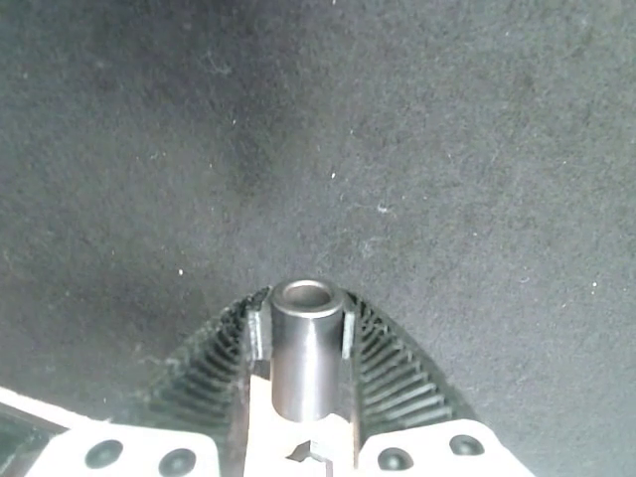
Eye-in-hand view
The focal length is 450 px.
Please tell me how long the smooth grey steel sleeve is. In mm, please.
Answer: 41 mm
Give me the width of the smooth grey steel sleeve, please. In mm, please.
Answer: 19 mm
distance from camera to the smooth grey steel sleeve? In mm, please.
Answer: 116 mm
